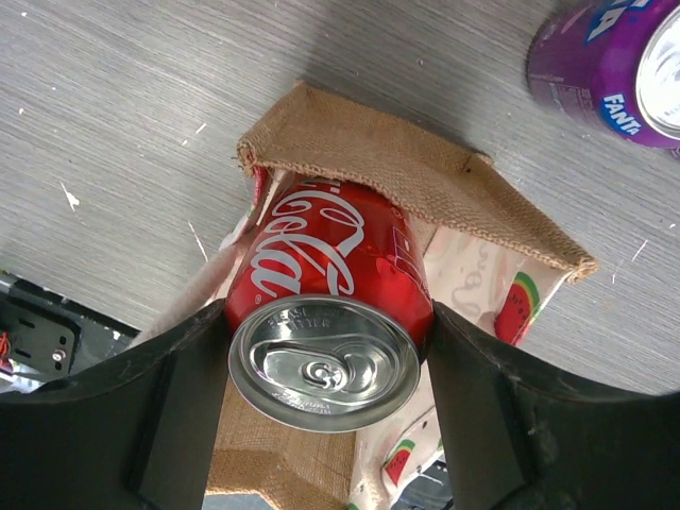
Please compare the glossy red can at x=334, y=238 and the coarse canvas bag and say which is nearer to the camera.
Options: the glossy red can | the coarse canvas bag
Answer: the glossy red can
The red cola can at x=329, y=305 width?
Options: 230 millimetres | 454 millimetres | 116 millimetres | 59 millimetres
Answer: 59 millimetres
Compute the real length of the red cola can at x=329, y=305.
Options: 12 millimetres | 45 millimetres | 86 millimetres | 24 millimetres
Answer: 86 millimetres
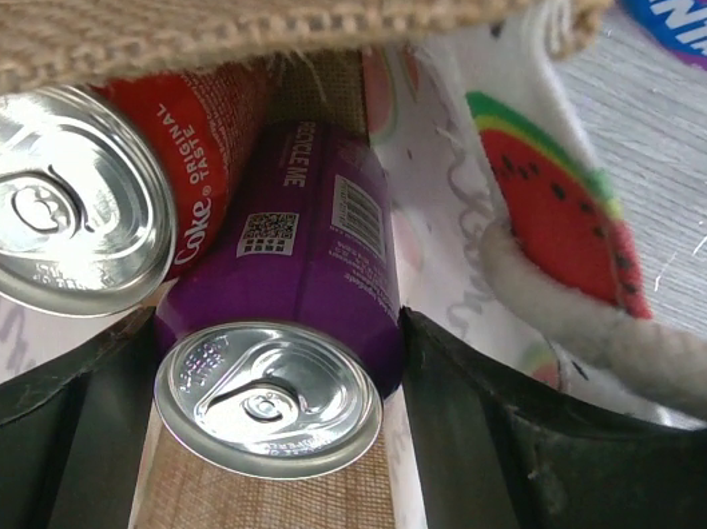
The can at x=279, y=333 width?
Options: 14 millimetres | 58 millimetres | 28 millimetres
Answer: 58 millimetres
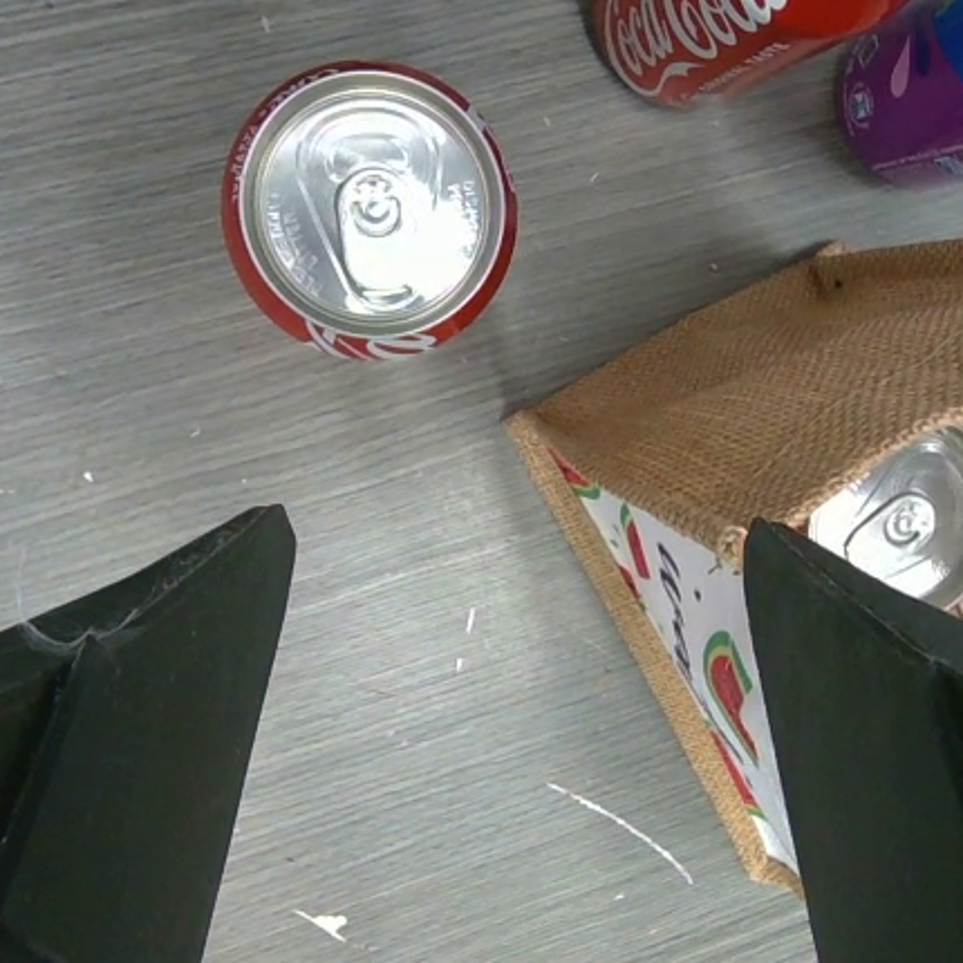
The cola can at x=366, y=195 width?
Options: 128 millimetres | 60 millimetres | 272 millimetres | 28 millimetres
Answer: 60 millimetres
